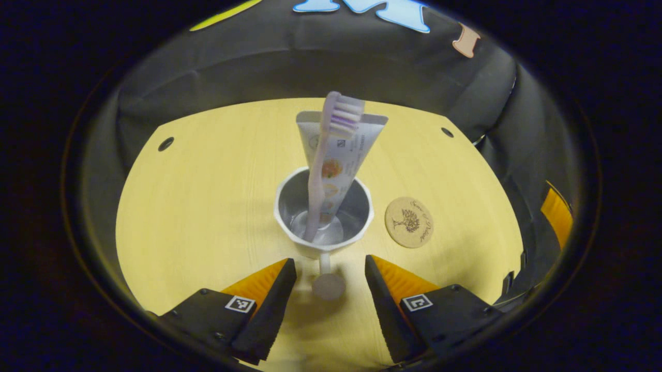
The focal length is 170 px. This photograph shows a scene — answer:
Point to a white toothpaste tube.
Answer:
(344, 155)

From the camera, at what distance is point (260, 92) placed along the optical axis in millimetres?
364

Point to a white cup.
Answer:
[353, 214]

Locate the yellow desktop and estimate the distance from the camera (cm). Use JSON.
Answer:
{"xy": [206, 196], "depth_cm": 21.1}

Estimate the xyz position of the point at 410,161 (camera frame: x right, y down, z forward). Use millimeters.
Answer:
(172, -69, 327)

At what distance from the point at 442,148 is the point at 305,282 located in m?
0.497

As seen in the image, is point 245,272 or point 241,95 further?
point 241,95

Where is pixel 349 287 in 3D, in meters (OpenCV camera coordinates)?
(0.024, 0.144, 0.180)

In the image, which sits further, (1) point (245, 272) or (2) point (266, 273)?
(1) point (245, 272)

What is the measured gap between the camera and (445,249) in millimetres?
229

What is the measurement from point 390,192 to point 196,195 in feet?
1.090

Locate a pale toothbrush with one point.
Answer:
(316, 187)

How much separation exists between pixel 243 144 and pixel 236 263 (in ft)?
0.804

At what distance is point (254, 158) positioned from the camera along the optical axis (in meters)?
0.269

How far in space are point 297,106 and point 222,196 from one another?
331 millimetres

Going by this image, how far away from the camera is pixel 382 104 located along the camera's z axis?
46.4 cm

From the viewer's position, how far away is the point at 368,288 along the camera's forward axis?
181 millimetres

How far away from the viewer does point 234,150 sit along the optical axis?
0.900ft

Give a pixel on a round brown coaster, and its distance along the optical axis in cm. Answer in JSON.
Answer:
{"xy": [409, 222], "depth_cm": 24.5}

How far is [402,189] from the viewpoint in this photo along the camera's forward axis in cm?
28.2

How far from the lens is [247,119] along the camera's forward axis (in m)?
0.342

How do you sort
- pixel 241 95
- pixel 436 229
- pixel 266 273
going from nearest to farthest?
pixel 266 273
pixel 436 229
pixel 241 95
